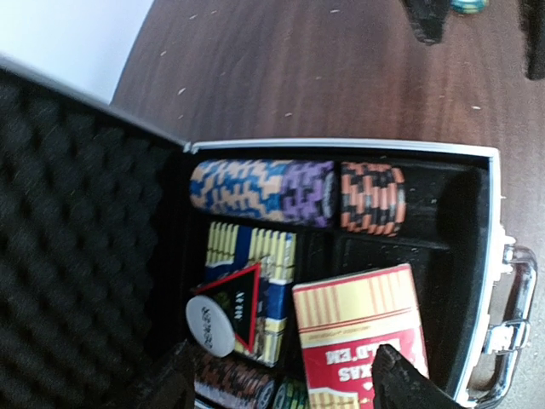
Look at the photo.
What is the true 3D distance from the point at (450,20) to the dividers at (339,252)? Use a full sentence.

The dividers at (339,252) lies at a distance from the point at (450,20) of about 19.6 centimeters.

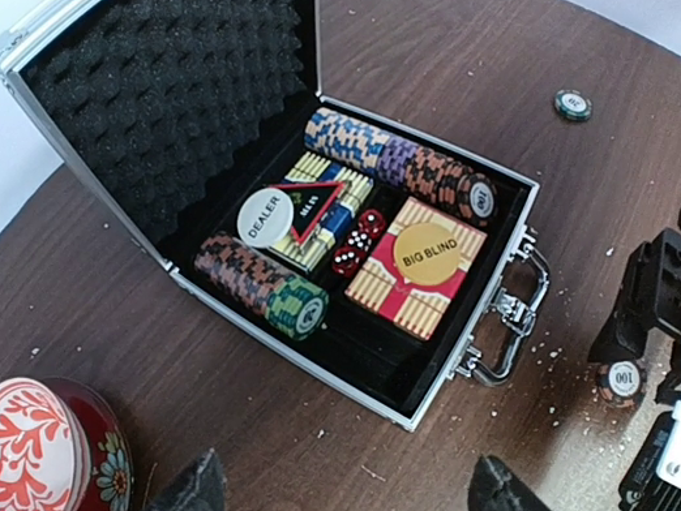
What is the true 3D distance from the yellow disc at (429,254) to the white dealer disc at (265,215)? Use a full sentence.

The white dealer disc at (265,215) lies at a distance from the yellow disc at (429,254) of about 12.3 centimeters.

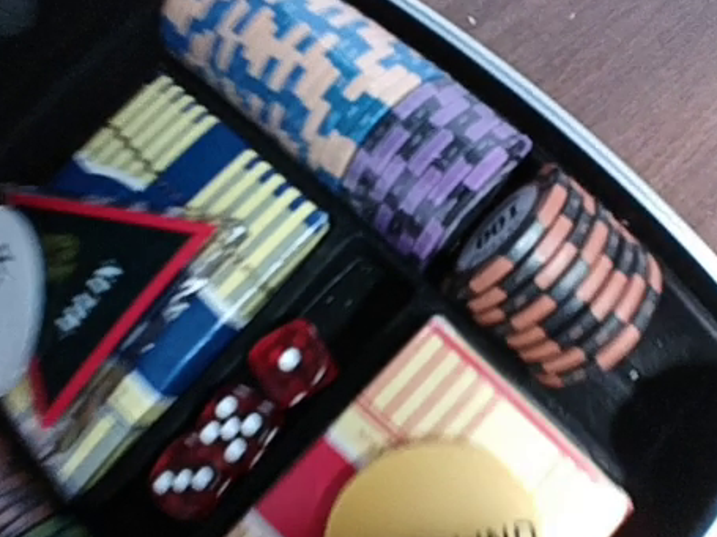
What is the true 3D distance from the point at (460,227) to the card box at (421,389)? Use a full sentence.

The card box at (421,389) lies at a distance from the point at (460,227) of about 3.5 centimeters.

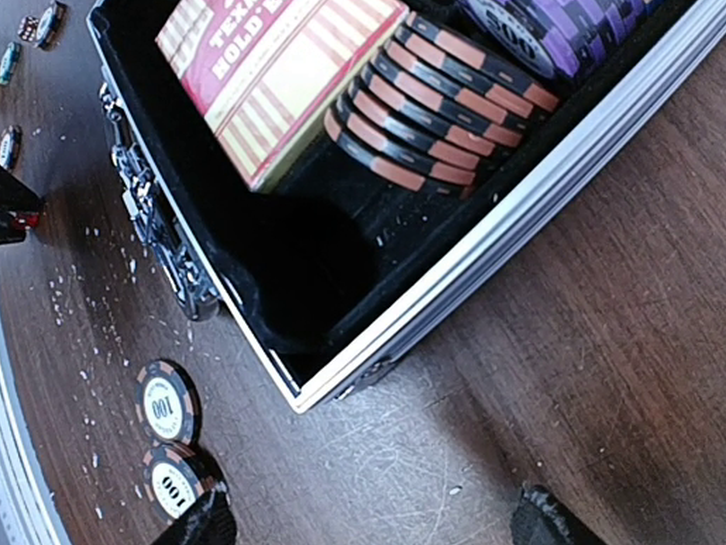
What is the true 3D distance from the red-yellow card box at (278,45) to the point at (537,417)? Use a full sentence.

The point at (537,417) lies at a distance from the red-yellow card box at (278,45) of about 12.4 centimeters.

